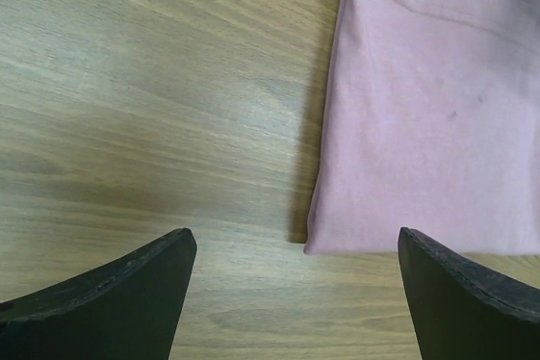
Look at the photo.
the pink cloth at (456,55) from gripper fingertips (centimetres): 20.3
